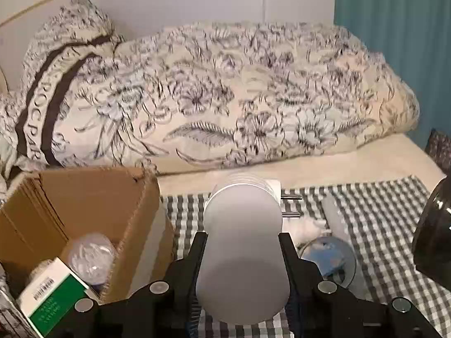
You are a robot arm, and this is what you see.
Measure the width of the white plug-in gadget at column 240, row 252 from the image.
Best guess: 3.0 cm.

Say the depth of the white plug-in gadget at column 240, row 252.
It's 8.8 cm away.

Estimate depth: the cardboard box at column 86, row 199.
Looks like 31.8 cm.

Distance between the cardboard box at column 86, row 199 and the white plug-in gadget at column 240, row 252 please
It comes to 32.0 cm.

